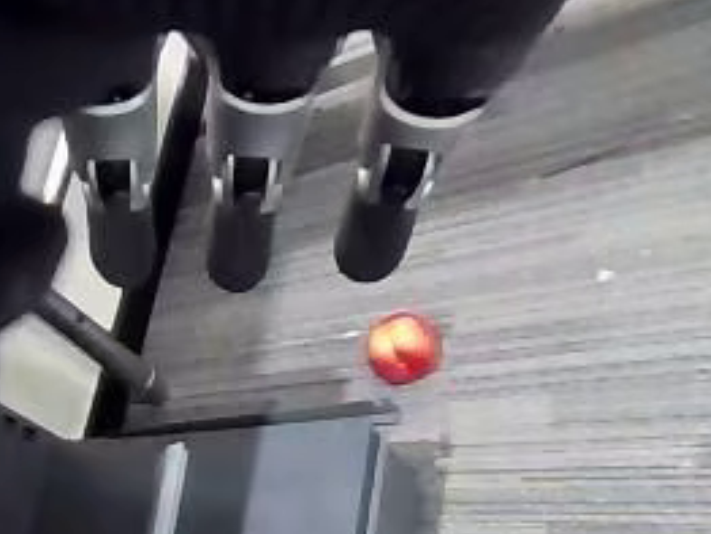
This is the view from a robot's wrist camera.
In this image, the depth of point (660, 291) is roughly 760 millimeters.
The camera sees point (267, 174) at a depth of 152 millimeters.
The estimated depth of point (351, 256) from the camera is 176 millimeters.
